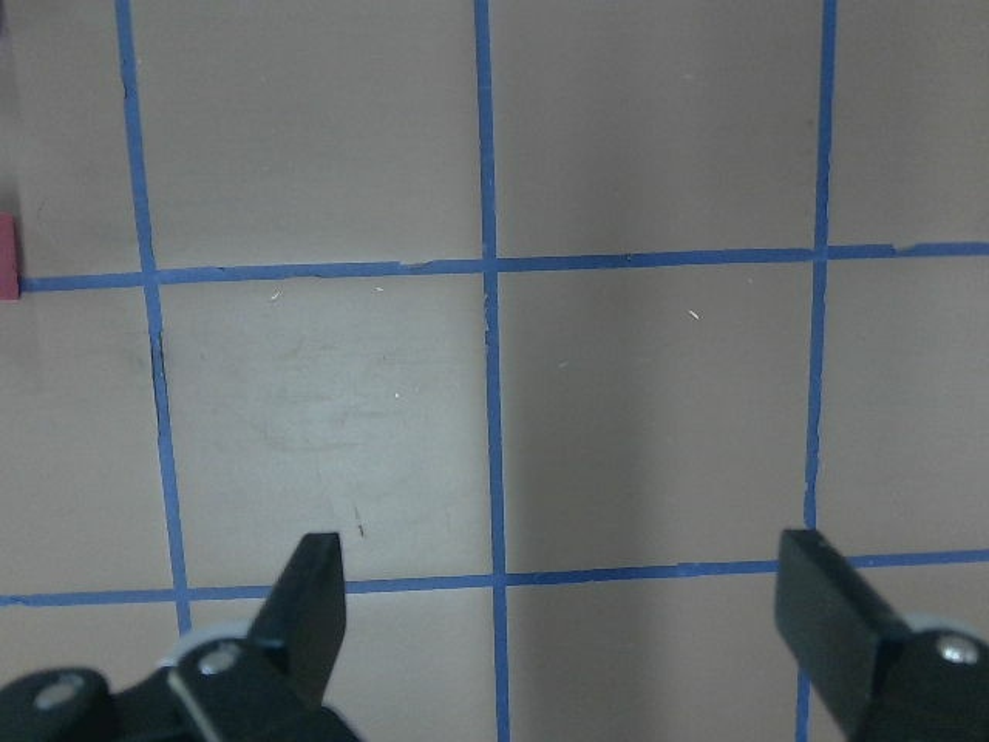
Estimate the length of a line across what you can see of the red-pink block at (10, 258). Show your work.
Real size ≈ 6.0 cm
Edge pixels: (10, 214), (10, 300)
Size in pixels = 300 − 214 = 86 px
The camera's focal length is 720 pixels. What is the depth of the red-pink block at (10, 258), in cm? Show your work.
Depth = focal length × real size ÷ size in pixels = 720 × 6.0 ÷ 86 = 50.2 cm
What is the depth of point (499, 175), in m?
0.510
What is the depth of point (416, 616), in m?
0.561
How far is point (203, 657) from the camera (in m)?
0.098
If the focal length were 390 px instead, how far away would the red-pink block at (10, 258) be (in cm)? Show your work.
Depth = focal length × real size ÷ size in pixels = 390 × 6.0 ÷ 86 = 27.2 cm
